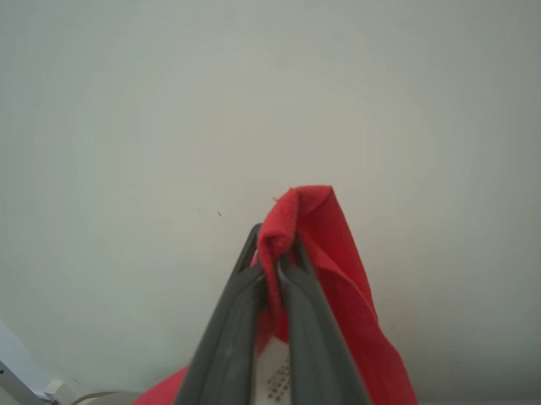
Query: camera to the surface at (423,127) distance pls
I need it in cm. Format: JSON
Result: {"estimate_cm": 26.3}
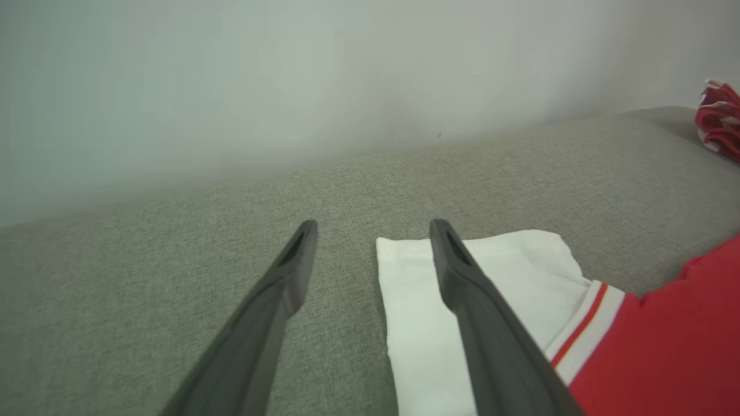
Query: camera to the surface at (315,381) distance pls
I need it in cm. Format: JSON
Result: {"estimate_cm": 11.2}
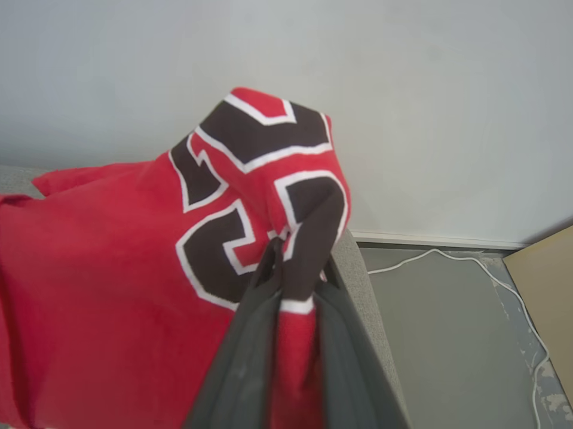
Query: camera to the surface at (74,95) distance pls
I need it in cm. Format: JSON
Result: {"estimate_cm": 33.9}
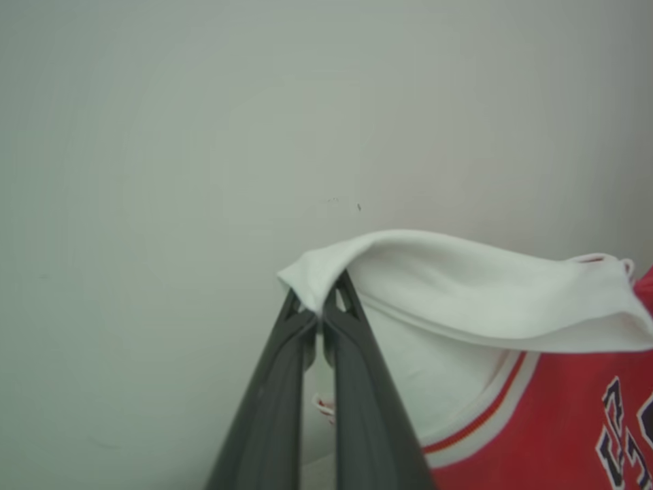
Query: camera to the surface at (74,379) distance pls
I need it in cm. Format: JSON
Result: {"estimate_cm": 34.7}
